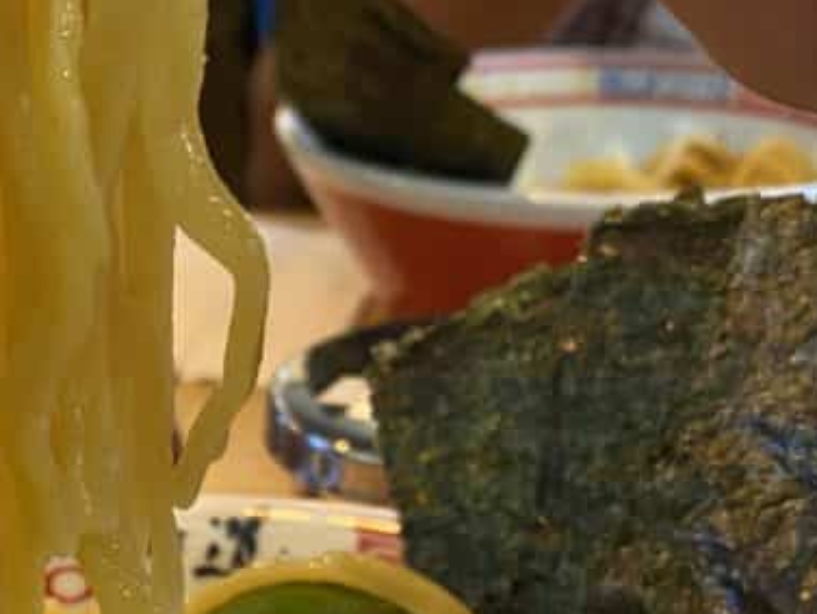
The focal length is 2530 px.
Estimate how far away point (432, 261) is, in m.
0.71
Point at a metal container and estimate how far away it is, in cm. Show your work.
Position in the image: (330, 417)
Edges: (328, 493), (332, 339)
Size in pixels = sqrt((332 - 328)^2 + (493 - 339)^2) = 154 px
True size: about 3.7 cm
Depth = focal length * true size / size in pixels = 2530 * 3.7 / 154 = 60.8 cm
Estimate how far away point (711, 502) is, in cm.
45.6
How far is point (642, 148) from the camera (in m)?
0.82
